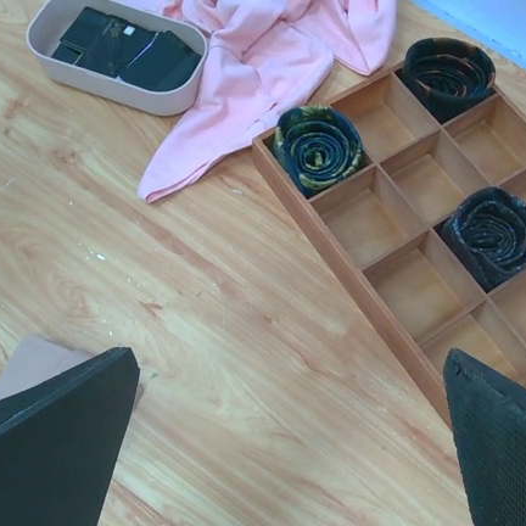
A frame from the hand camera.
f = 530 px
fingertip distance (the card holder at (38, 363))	39.5 cm.
